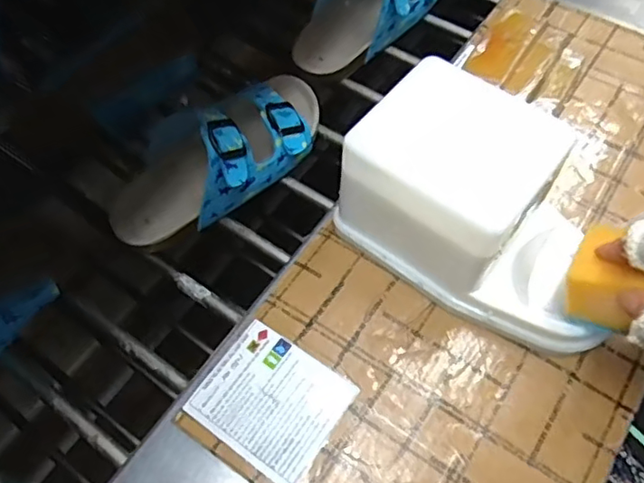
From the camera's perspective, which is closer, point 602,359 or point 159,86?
point 602,359

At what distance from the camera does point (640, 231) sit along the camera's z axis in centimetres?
31.0

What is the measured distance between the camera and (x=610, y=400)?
36.9cm

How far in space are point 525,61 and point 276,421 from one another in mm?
343

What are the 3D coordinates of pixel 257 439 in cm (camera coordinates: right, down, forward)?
(-4.0, 12.1, 35.3)

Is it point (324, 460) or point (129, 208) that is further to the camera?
point (129, 208)

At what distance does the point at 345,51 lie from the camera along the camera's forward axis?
0.584m

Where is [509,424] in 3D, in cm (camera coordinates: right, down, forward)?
(11.4, 11.2, 35.9)

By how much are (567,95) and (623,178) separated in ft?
0.279

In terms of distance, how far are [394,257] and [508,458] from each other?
0.467 feet

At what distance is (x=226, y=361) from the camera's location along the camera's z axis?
38.0 centimetres

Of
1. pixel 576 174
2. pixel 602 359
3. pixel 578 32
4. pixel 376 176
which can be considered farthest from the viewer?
pixel 578 32

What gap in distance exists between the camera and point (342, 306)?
15.69 inches

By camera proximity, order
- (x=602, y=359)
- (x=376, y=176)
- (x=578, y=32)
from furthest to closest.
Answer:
(x=578, y=32), (x=602, y=359), (x=376, y=176)

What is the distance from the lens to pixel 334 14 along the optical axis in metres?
0.610

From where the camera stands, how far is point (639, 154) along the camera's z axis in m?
0.463

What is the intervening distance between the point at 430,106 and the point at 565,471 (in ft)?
0.762

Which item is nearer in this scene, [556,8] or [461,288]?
[461,288]

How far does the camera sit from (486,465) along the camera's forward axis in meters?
0.348

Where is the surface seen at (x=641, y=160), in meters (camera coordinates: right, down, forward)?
(0.248, -0.063, 0.460)

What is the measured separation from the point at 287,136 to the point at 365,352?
201mm

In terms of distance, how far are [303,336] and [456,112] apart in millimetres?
173

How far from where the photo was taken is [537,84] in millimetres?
472
